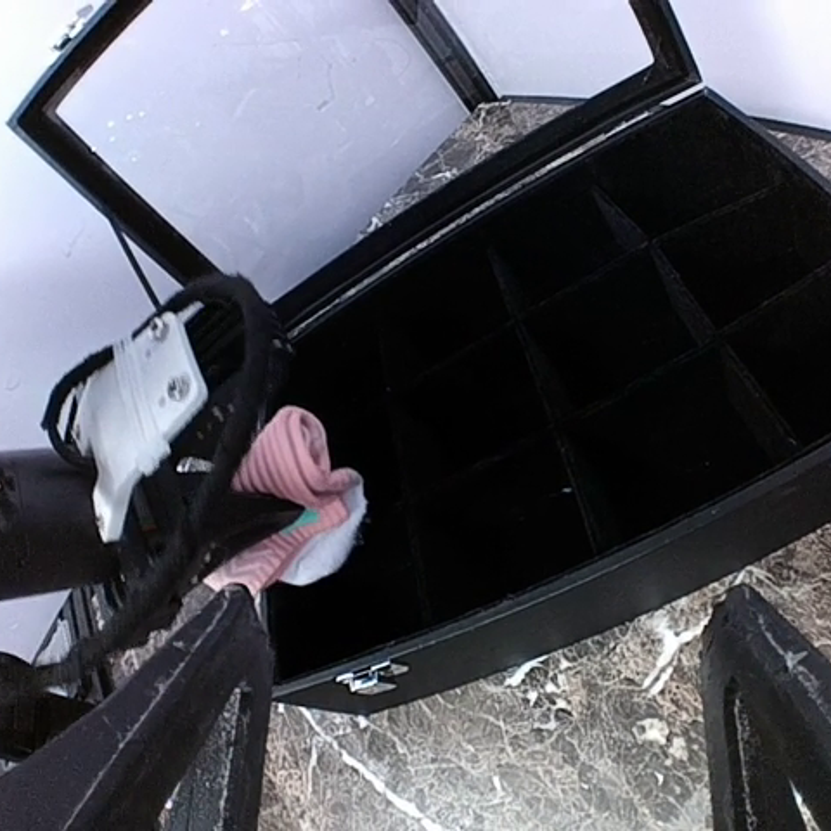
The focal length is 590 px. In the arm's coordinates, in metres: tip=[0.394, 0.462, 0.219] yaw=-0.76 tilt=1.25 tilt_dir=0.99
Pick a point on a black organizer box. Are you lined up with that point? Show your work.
Black organizer box: pixel (598, 442)
Where the gripper would land if lowered straight down: (704, 714)
Offset right in the picture ≈ -0.027 m
Offset up in the picture ≈ 0.125 m
Picture right, in the arm's axes = (cos(yaw), sin(yaw)) = (cos(-0.76), sin(-0.76)) = (0.725, -0.689)
Picture up, in the arm's axes = (-sin(yaw), cos(yaw)) = (0.689, 0.725)
Move = offset right × picture right + offset up × picture up = -0.027 × (0.725, -0.689) + 0.125 × (0.689, 0.725) = (0.067, 0.109) m
New position = tip + move = (0.394, 0.462) + (0.067, 0.109) = (0.461, 0.571) m
Length of the move = √(0.067² + 0.109²) = 0.128 m
Lined up (within 0.02 m)? 0.128 ≥ 0.02, so no
